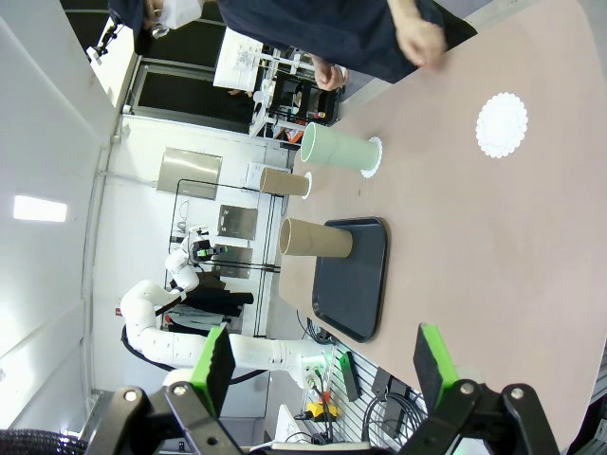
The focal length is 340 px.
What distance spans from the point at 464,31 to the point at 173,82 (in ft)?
15.19

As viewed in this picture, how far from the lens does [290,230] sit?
2.410 feet

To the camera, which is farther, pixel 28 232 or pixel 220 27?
pixel 220 27

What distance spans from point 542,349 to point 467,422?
13.15 inches

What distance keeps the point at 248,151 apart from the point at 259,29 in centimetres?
396.7

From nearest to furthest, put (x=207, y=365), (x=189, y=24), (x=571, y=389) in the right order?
(x=207, y=365) → (x=571, y=389) → (x=189, y=24)

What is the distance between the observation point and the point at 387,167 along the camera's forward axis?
2.283 feet

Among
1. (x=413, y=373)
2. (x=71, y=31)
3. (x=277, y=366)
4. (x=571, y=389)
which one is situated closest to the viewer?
(x=571, y=389)

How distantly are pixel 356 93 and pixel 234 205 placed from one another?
7.786 feet

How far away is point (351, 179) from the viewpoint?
0.85 meters

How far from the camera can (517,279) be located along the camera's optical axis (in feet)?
1.20

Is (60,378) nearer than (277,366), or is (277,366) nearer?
(277,366)

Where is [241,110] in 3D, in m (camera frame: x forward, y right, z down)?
(4.625, -0.920, -1.857)

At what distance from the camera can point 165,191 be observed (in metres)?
4.29

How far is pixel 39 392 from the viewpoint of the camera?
2489 mm

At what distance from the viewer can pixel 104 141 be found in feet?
12.34

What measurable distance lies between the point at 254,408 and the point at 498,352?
15.821ft

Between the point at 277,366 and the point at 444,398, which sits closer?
the point at 444,398

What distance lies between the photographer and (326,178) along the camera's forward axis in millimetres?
1005

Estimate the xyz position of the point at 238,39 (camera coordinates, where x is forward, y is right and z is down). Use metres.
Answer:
(2.990, -0.674, -2.021)

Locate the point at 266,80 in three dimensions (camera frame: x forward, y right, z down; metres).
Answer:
(3.175, -0.395, -1.608)

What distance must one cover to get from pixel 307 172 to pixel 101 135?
3.67 metres

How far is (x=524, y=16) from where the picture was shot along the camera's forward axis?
34.6 centimetres
